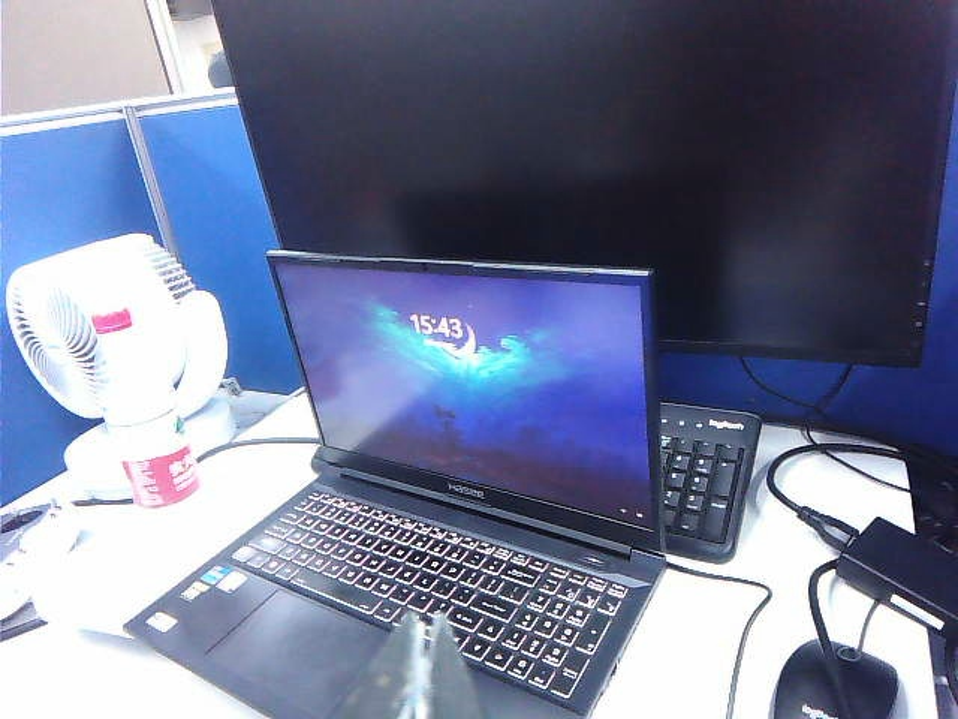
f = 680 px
For alignment with the mouse near (803, 689), is a rightward move of the end effector required? Yes or no? yes
How far to go forward till I'm level with the mouse near (803, 689)? 17.9 centimetres
